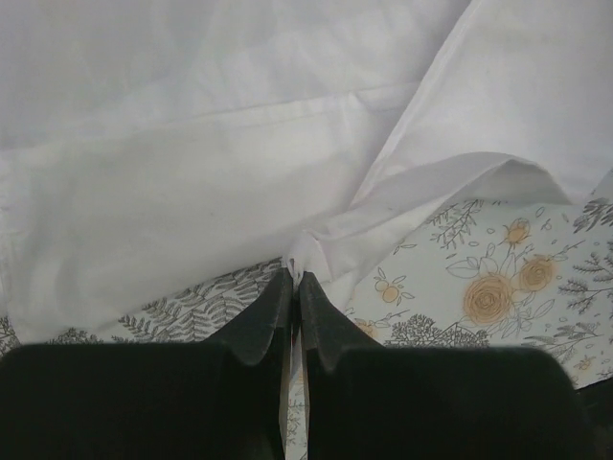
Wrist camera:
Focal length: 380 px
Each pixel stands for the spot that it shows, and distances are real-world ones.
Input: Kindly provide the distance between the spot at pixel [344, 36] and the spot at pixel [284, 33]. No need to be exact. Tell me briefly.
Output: Roughly 0.04 m.
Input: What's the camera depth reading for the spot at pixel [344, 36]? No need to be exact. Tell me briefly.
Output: Maybe 0.23 m.
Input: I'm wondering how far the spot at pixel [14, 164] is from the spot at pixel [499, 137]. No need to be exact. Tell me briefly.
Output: It's about 0.31 m.
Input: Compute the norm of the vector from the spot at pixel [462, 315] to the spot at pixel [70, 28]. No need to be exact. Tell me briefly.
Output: Roughly 0.32 m.
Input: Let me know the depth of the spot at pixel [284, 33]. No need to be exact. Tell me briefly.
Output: The spot at pixel [284, 33] sits about 0.23 m away.
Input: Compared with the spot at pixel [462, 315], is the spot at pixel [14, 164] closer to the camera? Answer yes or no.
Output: Yes.
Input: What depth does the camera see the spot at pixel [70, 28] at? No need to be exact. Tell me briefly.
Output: Looks like 0.22 m.
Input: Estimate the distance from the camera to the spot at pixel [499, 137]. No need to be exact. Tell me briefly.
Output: I'd say 0.25 m.
